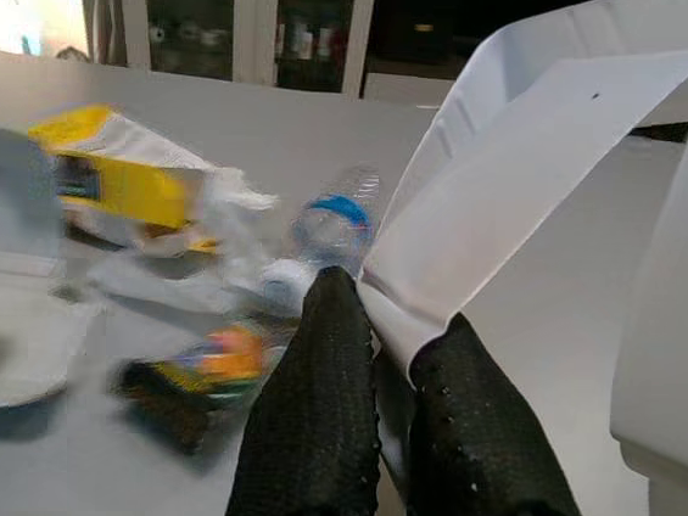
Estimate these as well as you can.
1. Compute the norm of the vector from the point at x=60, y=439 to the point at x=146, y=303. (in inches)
3.8 inches
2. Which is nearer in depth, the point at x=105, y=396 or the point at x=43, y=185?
The point at x=105, y=396
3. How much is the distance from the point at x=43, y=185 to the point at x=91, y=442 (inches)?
5.8 inches
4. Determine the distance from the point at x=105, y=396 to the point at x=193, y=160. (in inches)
8.2 inches
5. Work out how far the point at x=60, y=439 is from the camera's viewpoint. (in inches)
8.4 inches
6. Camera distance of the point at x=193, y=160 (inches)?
15.2 inches
